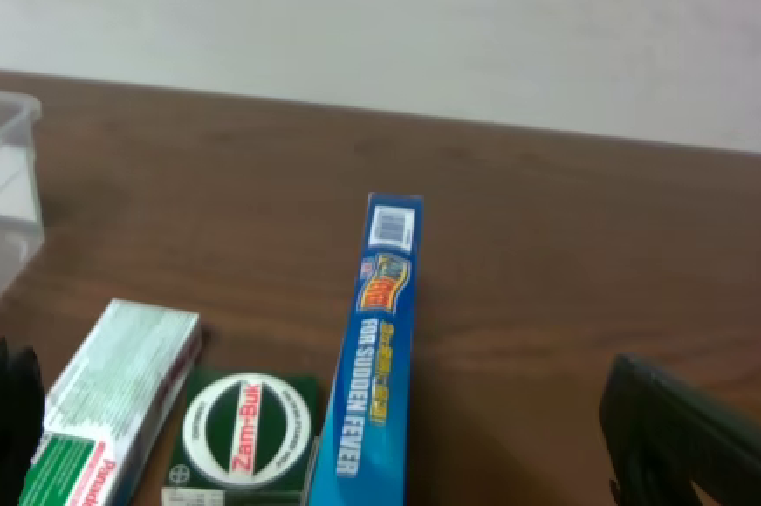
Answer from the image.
- how much sideways and how much vertical for the gripper to target the blue-and-red printed box near (x=363, y=444)
(a) right: 0.5 in, up: 2.2 in
(b) right: 0.5 in, down: 2.2 in
- (b) right: 0.5 in, down: 2.2 in
- how much sideways and how much vertical for the gripper to target the green Zam-Buk box near (x=243, y=445)
(a) right: 1.3 in, down: 5.1 in
(b) left: 1.3 in, up: 5.1 in
(c) right: 1.3 in, up: 5.1 in
(d) left: 1.3 in, down: 5.1 in
- (d) left: 1.3 in, down: 5.1 in
- fingertips—the green-printed white box near (x=119, y=384) distance?
(a) 3.9 in
(b) 7.8 in
(c) 5.5 in
- (b) 7.8 in
- If the gripper moves 3.5 in in the direction it points, is it still short of the blue-and-red printed box near (x=363, y=444), or not?
(a) Yes
(b) No
- (b) No
- Given the gripper's current pointing direction, how far ahead of the fingertips is the green Zam-Buk box near (x=243, y=445)?
(a) 7.3 in
(b) 2.2 in
(c) 4.0 in
(d) 13.1 in
- (c) 4.0 in
